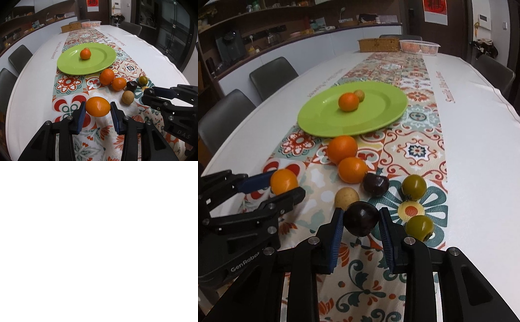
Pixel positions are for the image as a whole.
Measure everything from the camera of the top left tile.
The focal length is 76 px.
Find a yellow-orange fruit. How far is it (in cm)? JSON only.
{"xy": [97, 108], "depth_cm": 10.4}
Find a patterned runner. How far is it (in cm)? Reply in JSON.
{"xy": [69, 81], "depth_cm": 20.7}
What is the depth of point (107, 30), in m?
0.603
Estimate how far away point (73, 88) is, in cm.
19.0
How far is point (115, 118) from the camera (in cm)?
8.3
